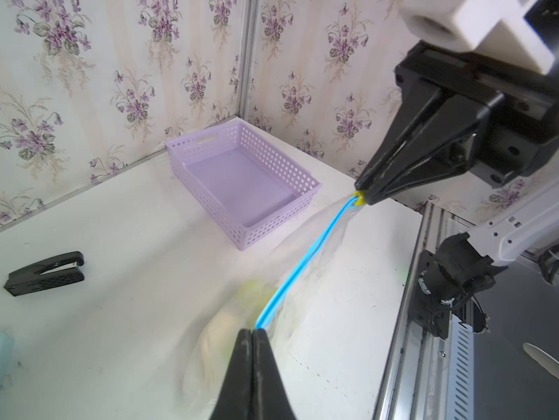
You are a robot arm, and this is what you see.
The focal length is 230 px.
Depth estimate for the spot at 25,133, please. Roughly 16.1 inches.
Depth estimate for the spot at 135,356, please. Roughly 13.4 inches.
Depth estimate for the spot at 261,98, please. Roughly 35.7 inches.
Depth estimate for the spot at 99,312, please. Roughly 14.3 inches.
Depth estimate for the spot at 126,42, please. Roughly 19.6 inches.
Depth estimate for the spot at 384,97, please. Roughly 28.2 inches.
